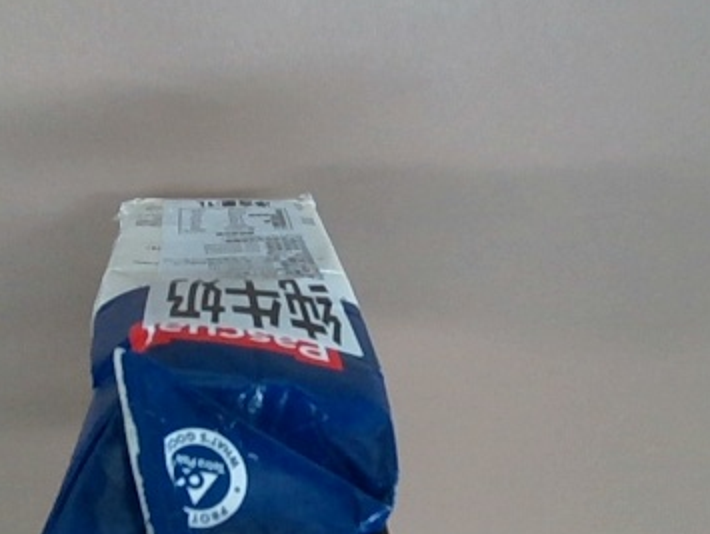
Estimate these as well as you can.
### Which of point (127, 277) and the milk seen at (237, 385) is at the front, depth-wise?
the milk seen at (237, 385)

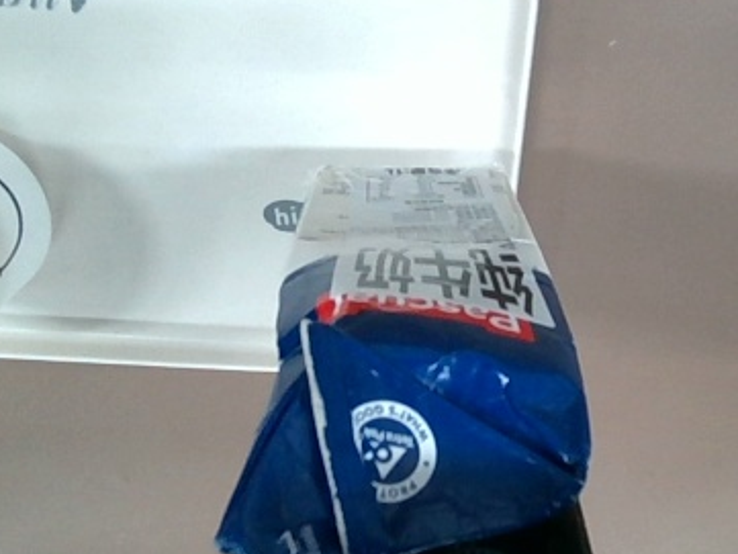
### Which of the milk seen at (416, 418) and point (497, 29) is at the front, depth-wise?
the milk seen at (416, 418)

